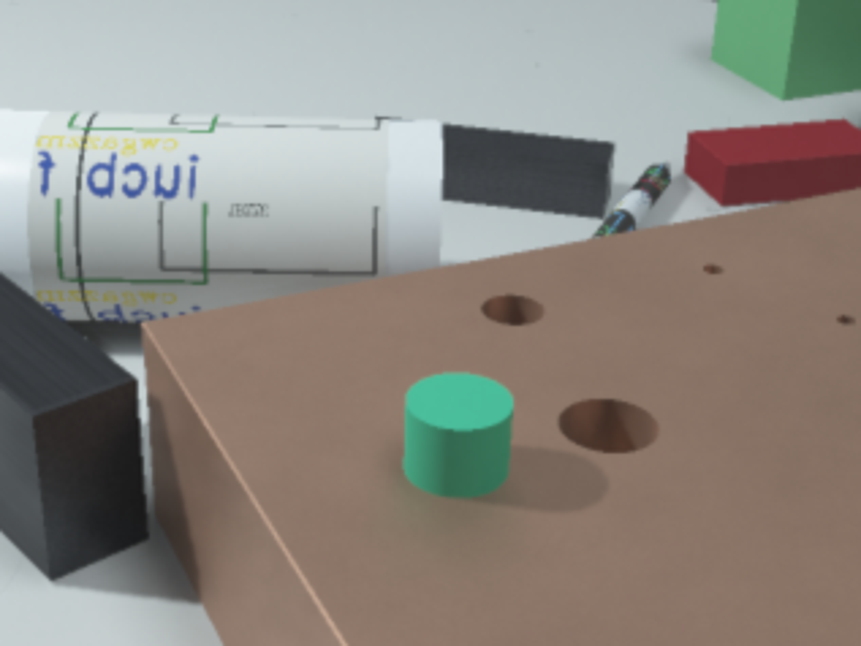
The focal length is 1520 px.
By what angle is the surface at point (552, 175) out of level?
89°
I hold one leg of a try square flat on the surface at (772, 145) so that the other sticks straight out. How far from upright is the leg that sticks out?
1°
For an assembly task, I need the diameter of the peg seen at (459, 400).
2 cm
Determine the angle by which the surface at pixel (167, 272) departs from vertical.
5°
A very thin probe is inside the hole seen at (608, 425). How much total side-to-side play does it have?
2 cm
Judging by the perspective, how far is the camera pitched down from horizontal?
29°
